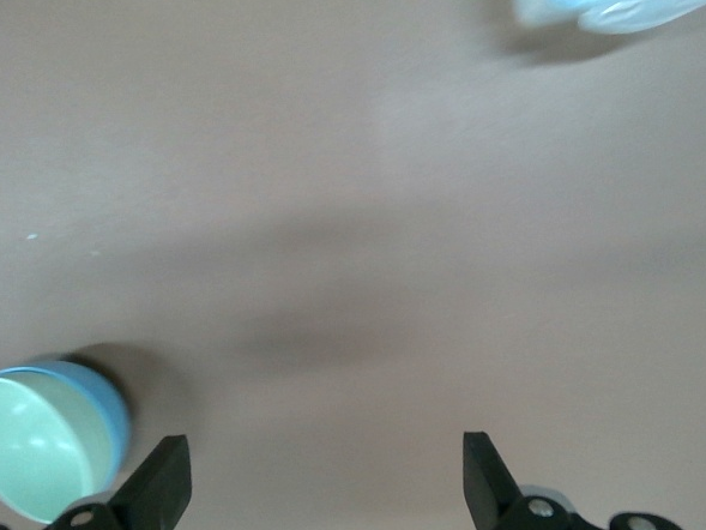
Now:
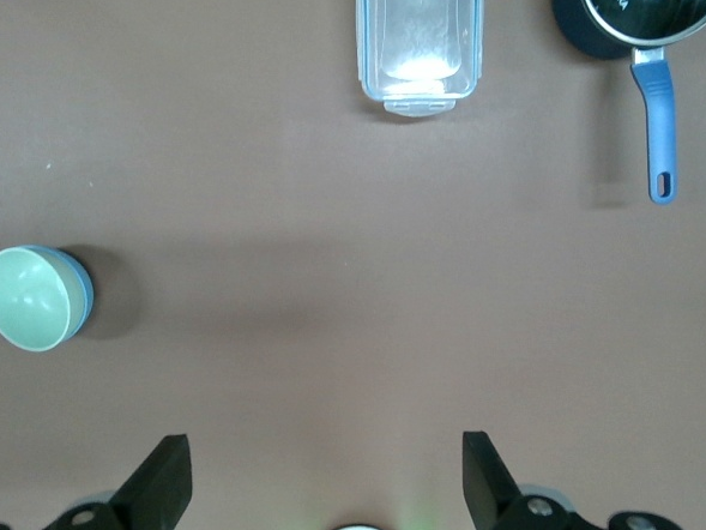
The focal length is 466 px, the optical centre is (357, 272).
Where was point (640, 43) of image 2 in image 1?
out of view
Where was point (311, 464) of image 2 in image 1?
out of view
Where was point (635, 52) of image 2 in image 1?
out of view
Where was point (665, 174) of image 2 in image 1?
out of view
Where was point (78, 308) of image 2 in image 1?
[104, 453]
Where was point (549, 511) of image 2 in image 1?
on the gripper
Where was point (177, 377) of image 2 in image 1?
[269, 515]
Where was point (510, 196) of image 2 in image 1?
out of view
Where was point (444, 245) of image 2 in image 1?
[683, 258]
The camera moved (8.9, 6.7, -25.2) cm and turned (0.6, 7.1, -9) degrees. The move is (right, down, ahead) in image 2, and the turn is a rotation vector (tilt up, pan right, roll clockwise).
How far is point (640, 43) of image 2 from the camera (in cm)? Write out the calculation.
In image 1: out of view, so can't triangulate
Depth ≈ 51.3 cm
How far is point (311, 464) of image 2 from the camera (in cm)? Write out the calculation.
In image 1: out of view, so can't triangulate
Depth ≈ 71.7 cm
